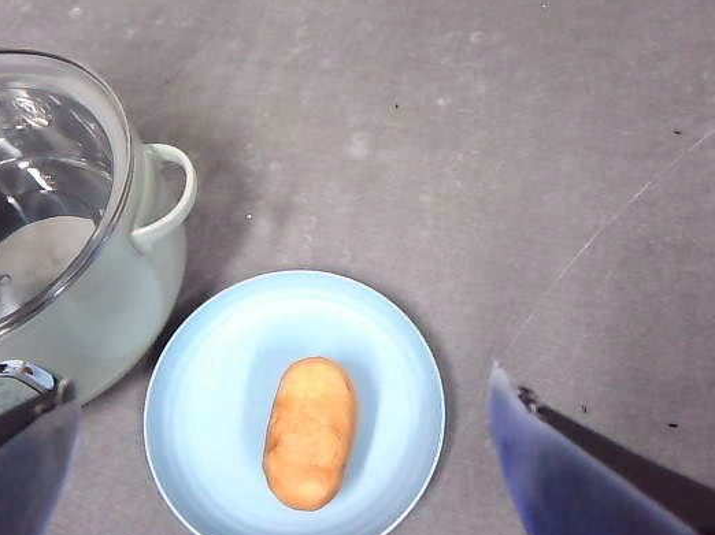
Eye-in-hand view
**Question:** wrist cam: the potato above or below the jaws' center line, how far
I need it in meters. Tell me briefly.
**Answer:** It's 0.144 m down.

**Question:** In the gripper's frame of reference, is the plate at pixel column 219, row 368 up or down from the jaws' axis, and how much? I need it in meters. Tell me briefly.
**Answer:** Go 0.151 m down.

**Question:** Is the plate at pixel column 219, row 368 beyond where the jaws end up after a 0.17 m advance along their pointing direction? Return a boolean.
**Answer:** true

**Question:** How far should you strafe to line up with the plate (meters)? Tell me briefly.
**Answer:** Around 0.049 m to the left.

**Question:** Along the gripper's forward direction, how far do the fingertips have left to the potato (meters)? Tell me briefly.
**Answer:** Still 0.194 m.

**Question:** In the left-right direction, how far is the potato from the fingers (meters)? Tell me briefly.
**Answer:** Approximately 0.015 m to the right.

